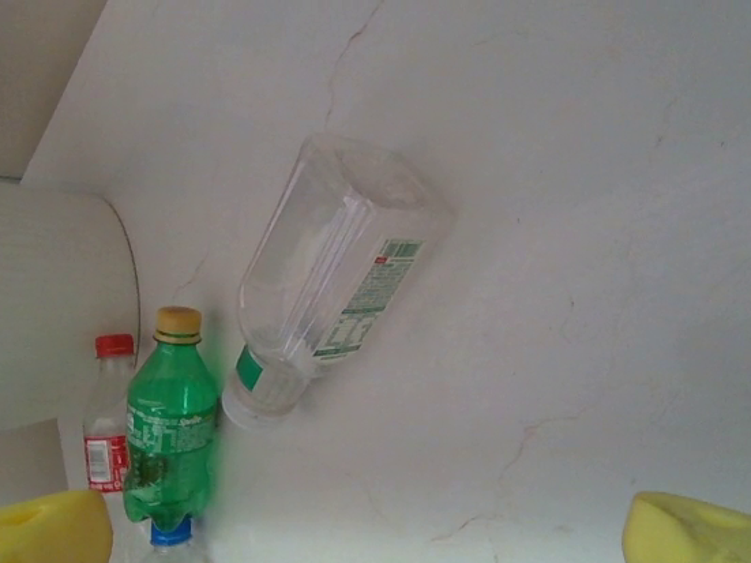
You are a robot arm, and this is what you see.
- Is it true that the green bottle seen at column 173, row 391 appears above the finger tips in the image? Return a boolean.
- True.
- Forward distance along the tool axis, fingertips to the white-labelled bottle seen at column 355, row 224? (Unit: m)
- 0.136 meters in the pointing direction.
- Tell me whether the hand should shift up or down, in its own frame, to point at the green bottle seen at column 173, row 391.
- You'd move down.
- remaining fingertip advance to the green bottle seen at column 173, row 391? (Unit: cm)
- Close to 24.1 centimeters.
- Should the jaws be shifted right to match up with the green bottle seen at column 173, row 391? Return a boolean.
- False
